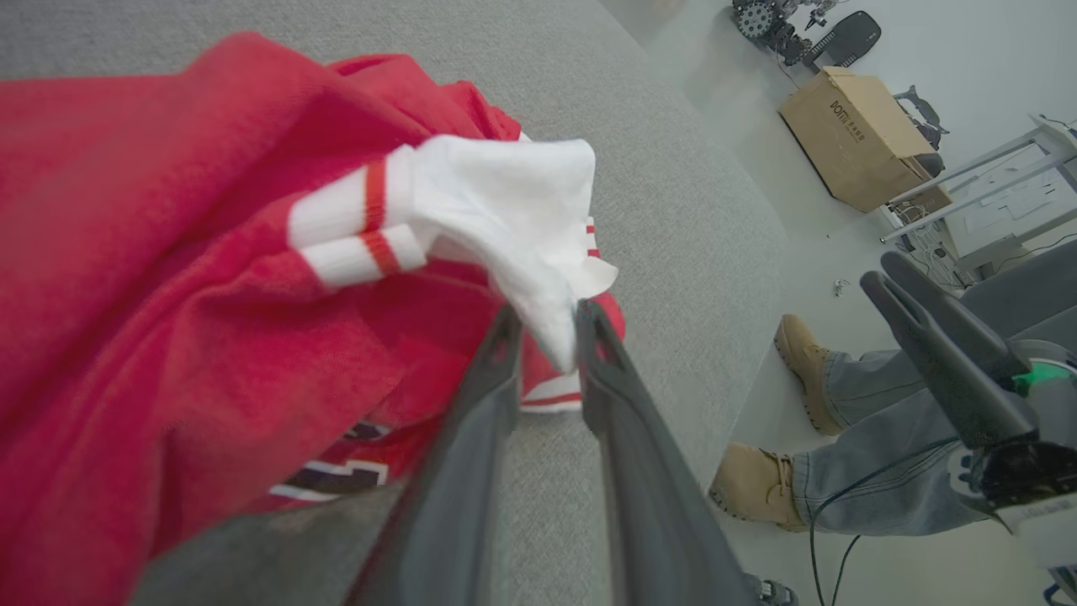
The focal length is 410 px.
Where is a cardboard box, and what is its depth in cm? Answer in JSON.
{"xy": [857, 134], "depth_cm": 173.2}
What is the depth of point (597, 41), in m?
0.370
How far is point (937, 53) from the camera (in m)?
2.584
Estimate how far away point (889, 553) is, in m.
0.845
